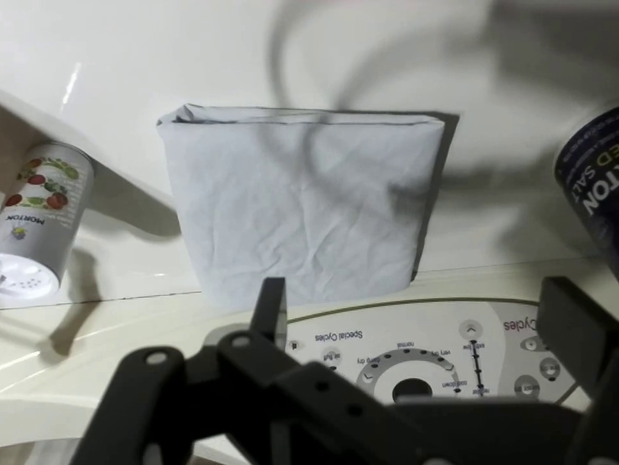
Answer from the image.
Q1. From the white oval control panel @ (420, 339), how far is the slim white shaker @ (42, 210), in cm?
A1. 30.2 centimeters

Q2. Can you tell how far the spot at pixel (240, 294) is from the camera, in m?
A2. 0.389 meters

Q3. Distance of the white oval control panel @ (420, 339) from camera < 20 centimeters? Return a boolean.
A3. False

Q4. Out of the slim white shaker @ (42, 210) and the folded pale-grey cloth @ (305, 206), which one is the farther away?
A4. The folded pale-grey cloth

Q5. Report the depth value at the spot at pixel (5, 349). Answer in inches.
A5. 16.0 inches

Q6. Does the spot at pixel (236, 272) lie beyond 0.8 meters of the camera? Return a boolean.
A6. False

